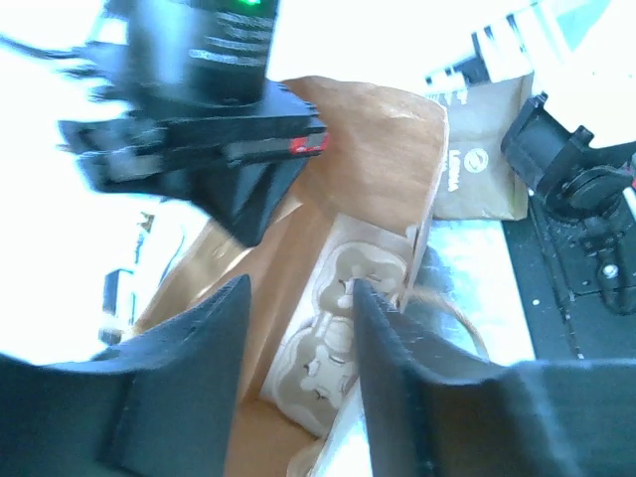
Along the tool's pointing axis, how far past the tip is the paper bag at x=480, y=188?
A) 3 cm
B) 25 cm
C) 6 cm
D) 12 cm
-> B
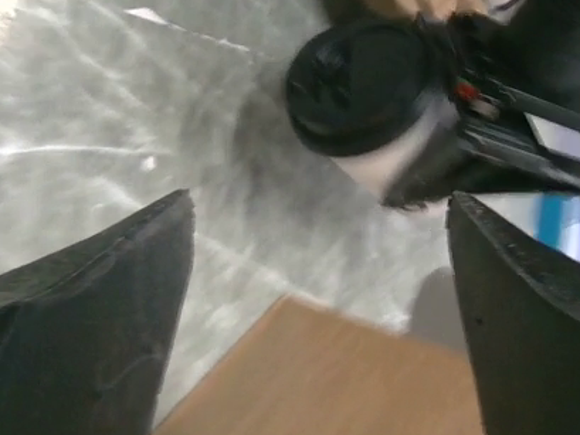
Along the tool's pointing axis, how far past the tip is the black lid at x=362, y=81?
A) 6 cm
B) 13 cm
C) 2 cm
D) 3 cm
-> B
